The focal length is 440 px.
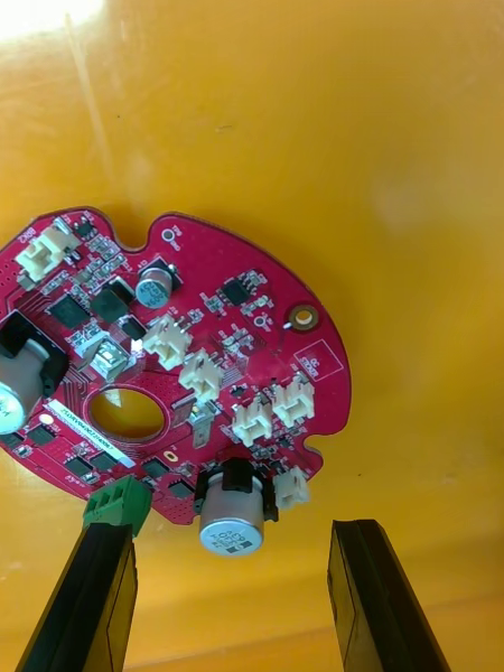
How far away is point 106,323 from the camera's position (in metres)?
0.092

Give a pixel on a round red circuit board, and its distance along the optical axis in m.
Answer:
[160,363], 0.088 m

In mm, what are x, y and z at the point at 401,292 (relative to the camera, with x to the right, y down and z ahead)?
(36, -10, 107)

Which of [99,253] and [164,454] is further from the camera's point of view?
[164,454]

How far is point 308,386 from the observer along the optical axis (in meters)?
0.098

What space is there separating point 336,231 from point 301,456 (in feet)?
0.187

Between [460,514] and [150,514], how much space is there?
10.4cm

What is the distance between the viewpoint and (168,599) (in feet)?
0.520

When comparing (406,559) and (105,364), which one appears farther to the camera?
(406,559)

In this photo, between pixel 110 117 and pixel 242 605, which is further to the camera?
pixel 242 605

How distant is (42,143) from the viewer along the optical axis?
0.270 feet

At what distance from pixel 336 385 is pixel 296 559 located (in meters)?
0.086

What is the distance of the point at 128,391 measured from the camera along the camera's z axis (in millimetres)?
109

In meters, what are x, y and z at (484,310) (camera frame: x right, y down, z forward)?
(0.059, -0.006, 0.113)

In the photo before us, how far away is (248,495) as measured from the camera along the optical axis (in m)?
0.110

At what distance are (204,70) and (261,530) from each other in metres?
0.100

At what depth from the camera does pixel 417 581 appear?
0.170m

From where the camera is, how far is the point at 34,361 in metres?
0.089
